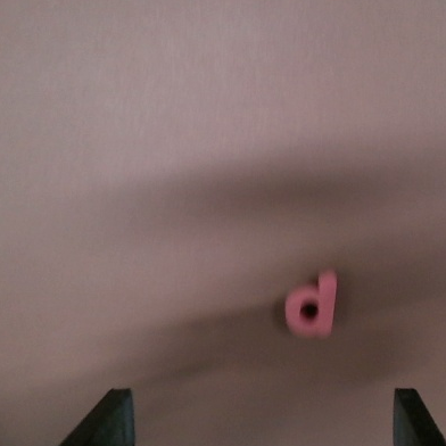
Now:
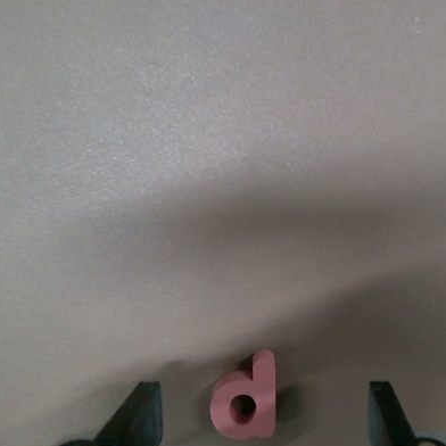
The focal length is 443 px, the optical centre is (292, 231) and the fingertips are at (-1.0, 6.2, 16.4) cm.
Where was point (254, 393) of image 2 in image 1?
[319, 301]
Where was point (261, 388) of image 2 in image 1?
[324, 298]
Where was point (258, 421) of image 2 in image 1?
[319, 325]
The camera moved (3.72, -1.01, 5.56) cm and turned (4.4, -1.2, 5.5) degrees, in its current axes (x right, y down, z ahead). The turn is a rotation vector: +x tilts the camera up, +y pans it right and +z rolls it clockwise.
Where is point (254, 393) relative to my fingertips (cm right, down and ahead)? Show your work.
In image 1: (319, 301)
Lens distortion: small
With the camera's turn undone = (319, 301) rotated by (-4.4, 1.2, -5.5) degrees = (337, 333)
Shift in x = 337 − 254 = 83 px
Pixels from centre = 337 − 292 = 45 px
Depth = (focal length × move right − pixels from centre × move ahead) / shift = (443 × 3.72 − 45 × 5.56) / 83 = (1647.96 − 250.2) / 83 = 1397.76 / 83 = 16.8 cm
Right of the camera = (x − centre x) × depth / focal length = (254 − 292) × 16.8 / 443 = -1.4 cm
Down from the camera = (y − centre y) × depth / focal length = (393 − 231) × 16.8 / 443 = 6.1 cm
From the fingertips = (right, down, depth) − fingertips = (-1.4, 6.1, 16.8) − (-1.0, 6.2, 16.4) = (-0.4, -0.1, 0.4) cm
Between the fingers? yes
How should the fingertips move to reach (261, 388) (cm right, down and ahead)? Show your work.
In image 1: (324, 298)
Lens distortion: small
With the camera's turn undone = (324, 298) rotated by (-4.4, 1.2, -5.5) degrees = (342, 329)
Shift in x = 342 − 261 = 81 px
Pixels from centre = 342 − 292 = 50 px
Depth = (focal length × move right − pixels from centre × move ahead) / shift = (443 × 3.72 − 50 × 5.56) / 81 = (1647.96 − 278) / 81 = 1369.96 / 81 = 16.9 cm
Right of the camera = (x − centre x) × depth / focal length = (261 − 292) × 16.9 / 443 = -1.2 cm
Down from the camera = (y − centre y) × depth / focal length = (388 − 231) × 16.9 / 443 = 6.0 cm
From the fingertips = (right, down, depth) − fingertips = (-1.2, 6.0, 16.9) − (-1.0, 6.2, 16.4) = (-0.2, -0.2, 0.5) cm
Between the fingers? yes
